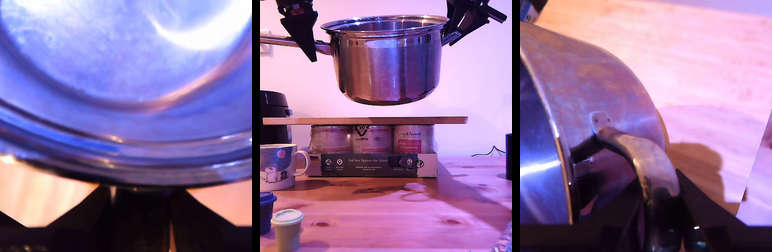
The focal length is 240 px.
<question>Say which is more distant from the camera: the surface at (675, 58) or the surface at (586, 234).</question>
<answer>The surface at (675, 58) is the more distant one.</answer>
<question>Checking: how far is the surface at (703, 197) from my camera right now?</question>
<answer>Maybe 0.096 m.</answer>
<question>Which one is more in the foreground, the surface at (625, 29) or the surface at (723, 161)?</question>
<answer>It looks like the surface at (723, 161) is nearer.</answer>
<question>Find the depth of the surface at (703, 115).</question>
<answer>It's about 0.307 m away.</answer>
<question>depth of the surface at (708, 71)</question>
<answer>Maybe 0.332 m.</answer>
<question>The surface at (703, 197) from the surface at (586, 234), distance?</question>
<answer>Roughly 0.055 m in a straight line.</answer>
